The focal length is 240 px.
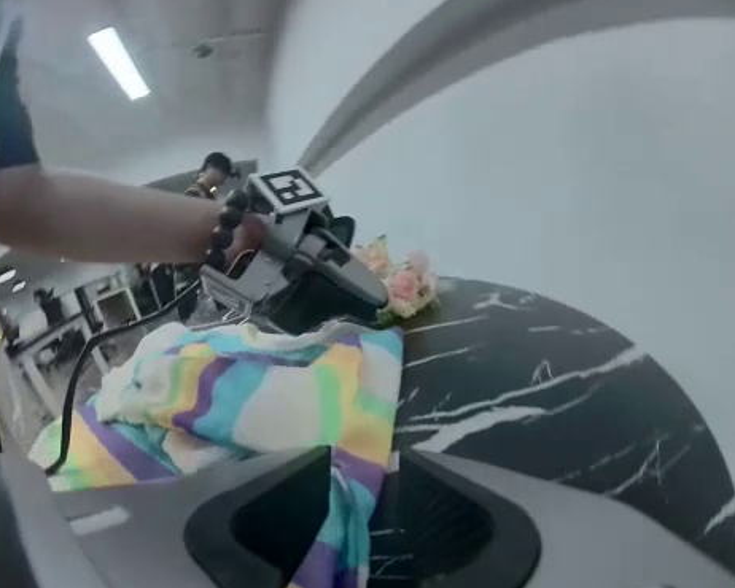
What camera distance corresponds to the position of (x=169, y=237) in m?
0.19

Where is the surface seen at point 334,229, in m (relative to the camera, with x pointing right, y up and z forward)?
(-0.145, 0.290, 1.069)

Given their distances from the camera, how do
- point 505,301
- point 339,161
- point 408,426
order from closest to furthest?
point 408,426 → point 505,301 → point 339,161

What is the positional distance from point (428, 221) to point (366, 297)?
0.86m

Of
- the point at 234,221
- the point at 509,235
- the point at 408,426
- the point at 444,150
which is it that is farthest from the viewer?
the point at 444,150

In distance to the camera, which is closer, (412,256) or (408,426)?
(408,426)

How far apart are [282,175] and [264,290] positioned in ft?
0.43

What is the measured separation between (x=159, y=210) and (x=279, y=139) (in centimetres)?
303.9

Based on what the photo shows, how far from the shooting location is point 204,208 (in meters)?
0.21

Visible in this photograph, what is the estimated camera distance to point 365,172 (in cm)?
138.8

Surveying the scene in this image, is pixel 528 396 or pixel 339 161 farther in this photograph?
pixel 339 161

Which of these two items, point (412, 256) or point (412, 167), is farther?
point (412, 167)

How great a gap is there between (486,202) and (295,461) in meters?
0.85

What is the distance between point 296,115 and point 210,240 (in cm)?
219.7

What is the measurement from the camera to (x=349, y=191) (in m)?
1.64

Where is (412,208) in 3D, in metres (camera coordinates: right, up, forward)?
(0.205, 0.392, 1.081)

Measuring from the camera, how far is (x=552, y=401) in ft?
0.51

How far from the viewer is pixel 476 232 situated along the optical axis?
0.79m

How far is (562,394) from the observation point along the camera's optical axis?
15.9 centimetres

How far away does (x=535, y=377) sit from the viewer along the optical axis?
0.19 meters

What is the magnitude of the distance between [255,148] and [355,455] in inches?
174.24

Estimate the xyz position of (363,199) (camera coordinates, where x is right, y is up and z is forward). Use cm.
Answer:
(-2.5, 59.5, 148.5)

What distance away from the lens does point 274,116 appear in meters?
2.54
